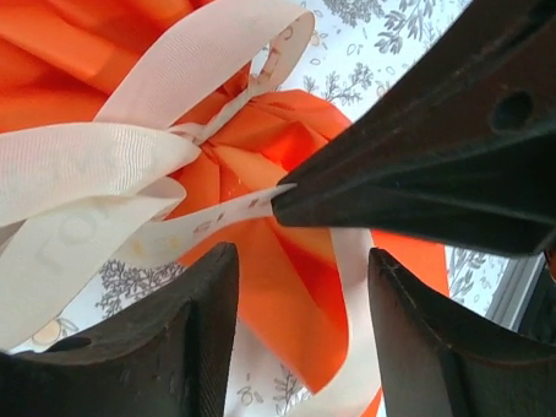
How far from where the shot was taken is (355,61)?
12.20 inches

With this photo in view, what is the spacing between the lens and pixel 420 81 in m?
0.115

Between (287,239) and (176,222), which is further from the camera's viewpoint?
(287,239)

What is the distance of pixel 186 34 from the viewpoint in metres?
0.161

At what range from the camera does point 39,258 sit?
0.129 m

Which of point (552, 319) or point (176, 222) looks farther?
point (552, 319)

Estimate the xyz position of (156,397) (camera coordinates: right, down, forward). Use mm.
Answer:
(-18, 28, 72)

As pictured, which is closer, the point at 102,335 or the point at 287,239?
the point at 102,335

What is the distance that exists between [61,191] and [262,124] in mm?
87

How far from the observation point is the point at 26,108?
0.471ft

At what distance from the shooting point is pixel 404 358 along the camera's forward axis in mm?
95

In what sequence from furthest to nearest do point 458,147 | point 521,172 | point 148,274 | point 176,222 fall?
point 148,274, point 176,222, point 521,172, point 458,147

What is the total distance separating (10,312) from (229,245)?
61mm

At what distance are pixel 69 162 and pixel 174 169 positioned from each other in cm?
3.5

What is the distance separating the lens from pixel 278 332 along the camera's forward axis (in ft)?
0.600

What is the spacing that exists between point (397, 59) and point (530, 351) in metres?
0.303

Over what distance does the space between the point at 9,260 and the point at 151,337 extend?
0.069 metres

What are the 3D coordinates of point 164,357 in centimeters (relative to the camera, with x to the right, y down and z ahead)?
(-1.8, 2.3, 7.6)

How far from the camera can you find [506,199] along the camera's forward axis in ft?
0.409

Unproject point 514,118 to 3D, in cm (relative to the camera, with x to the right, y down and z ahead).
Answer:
(4.8, -1.8, 9.5)

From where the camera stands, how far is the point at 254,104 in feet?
0.642

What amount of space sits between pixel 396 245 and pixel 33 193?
15.0 cm

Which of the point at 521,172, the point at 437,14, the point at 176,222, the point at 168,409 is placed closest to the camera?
the point at 168,409
